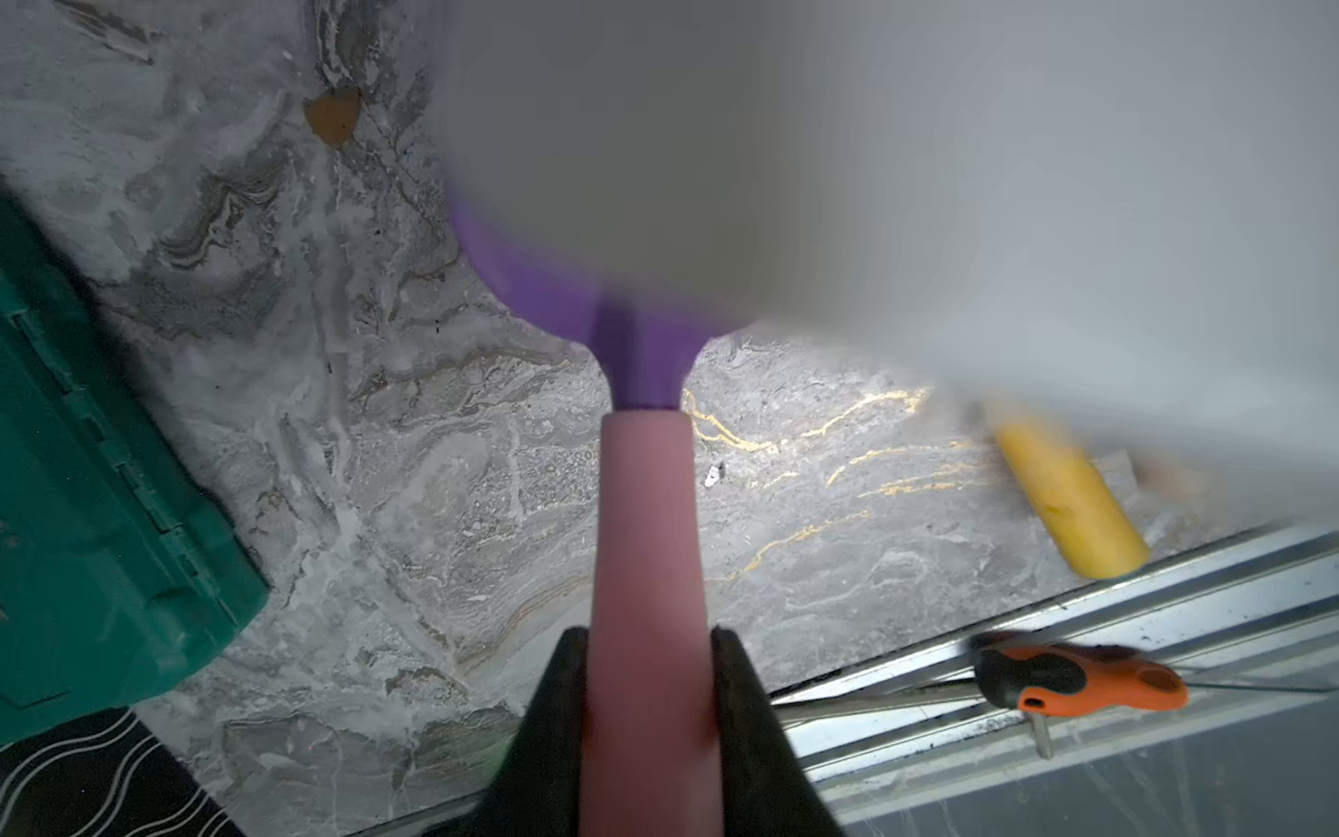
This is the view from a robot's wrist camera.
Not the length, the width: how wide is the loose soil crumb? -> about 23mm
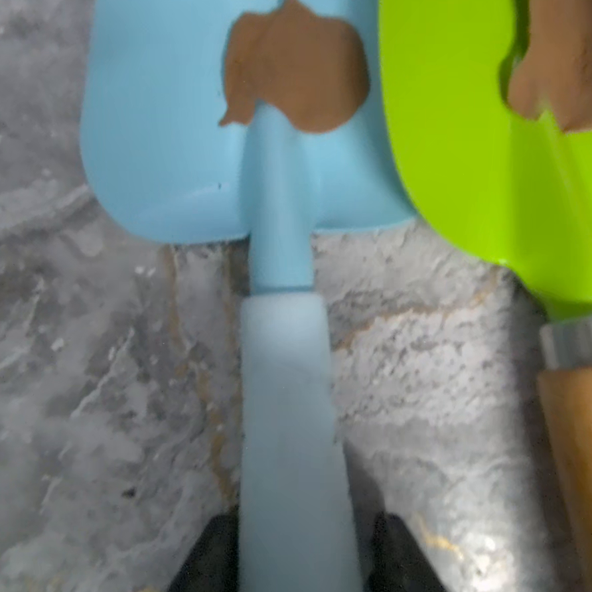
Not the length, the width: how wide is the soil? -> about 30mm
